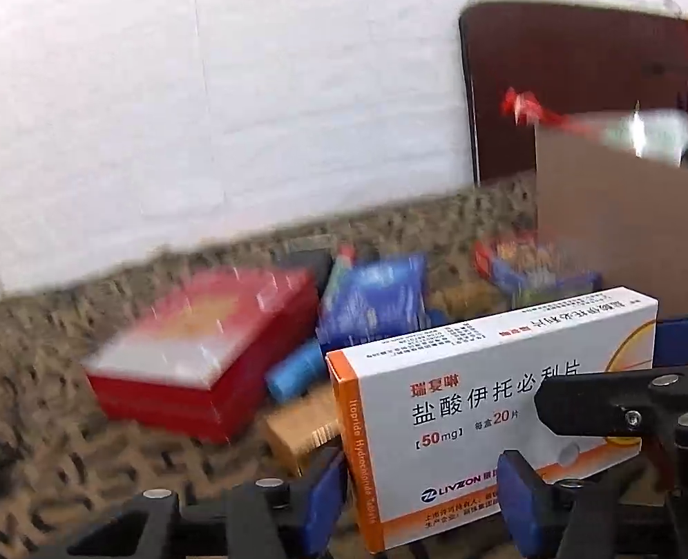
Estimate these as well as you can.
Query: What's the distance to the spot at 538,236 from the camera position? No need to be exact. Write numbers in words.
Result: three hundred seventy-six millimetres
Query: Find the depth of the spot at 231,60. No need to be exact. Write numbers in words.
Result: five hundred forty-three millimetres
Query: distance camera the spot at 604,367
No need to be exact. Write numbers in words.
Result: one hundred thirty-six millimetres
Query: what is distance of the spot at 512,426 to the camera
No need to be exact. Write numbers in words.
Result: one hundred thirty-two millimetres
